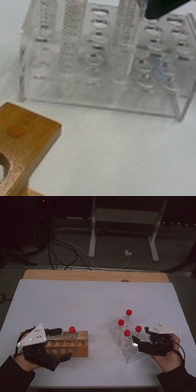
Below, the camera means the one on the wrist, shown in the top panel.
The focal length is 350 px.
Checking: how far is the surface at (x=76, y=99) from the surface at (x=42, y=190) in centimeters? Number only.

10.0

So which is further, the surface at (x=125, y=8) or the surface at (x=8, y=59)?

surface at (x=8, y=59)

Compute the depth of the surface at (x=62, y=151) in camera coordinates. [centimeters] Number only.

28.5

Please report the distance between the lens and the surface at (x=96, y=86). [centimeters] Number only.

31.6

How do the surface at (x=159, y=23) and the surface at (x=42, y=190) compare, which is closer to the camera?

surface at (x=42, y=190)

